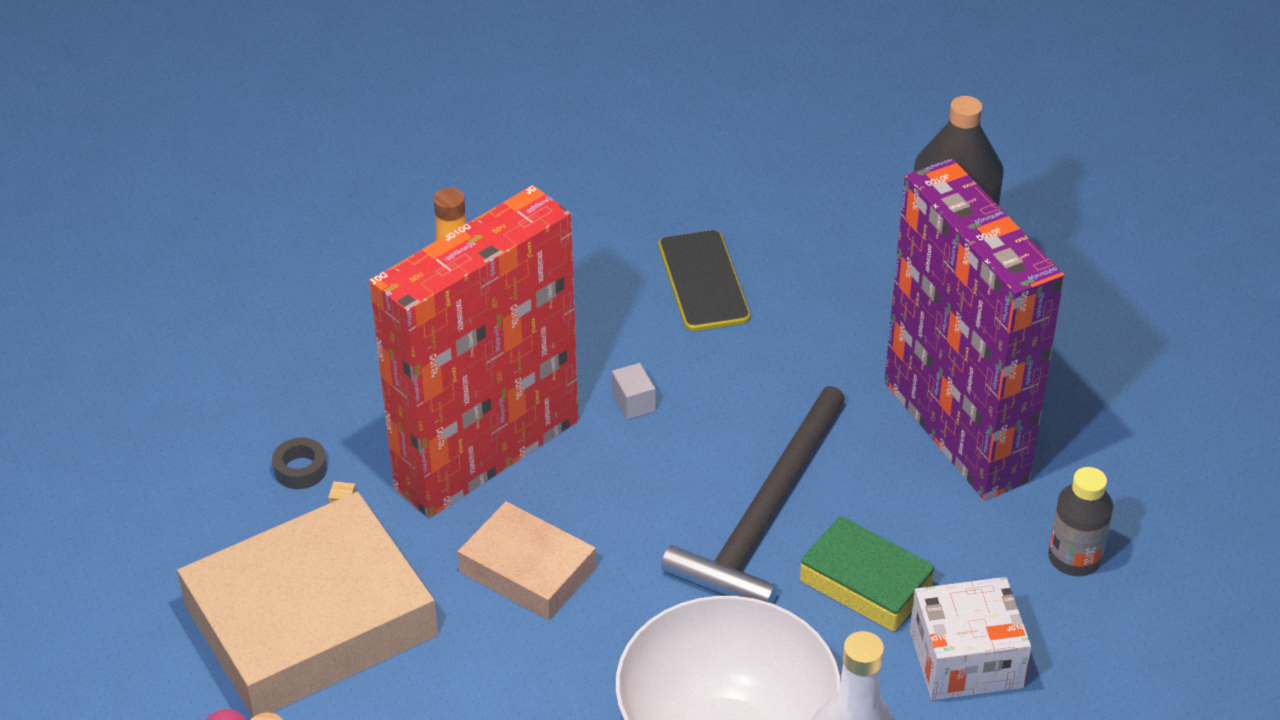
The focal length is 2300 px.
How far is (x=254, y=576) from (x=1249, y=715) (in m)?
0.920

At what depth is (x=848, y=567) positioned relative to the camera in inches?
85.46

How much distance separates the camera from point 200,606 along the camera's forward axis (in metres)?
2.114

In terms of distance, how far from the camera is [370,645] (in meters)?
2.109

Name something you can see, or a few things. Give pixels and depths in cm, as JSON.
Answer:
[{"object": "box", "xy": [307, 604], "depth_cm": 211.5}, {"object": "hammer", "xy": [757, 514], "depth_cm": 222.8}]

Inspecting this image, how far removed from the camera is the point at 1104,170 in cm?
263.1

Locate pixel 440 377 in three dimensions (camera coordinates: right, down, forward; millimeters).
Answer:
(-186, 16, 2148)

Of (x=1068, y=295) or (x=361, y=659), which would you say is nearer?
(x=361, y=659)

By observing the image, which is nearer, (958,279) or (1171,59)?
(958,279)

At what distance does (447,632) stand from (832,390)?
18.79 inches

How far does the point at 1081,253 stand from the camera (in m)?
2.531

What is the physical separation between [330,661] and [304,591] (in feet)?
0.245

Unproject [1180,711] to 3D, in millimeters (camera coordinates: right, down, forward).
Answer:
(491, 319, 2090)

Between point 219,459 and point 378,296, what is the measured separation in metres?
0.333

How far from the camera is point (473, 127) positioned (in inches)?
105.98

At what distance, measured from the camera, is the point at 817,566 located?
85.50 inches

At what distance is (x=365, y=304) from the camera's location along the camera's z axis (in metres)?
2.478

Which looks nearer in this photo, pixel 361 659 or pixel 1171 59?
pixel 361 659
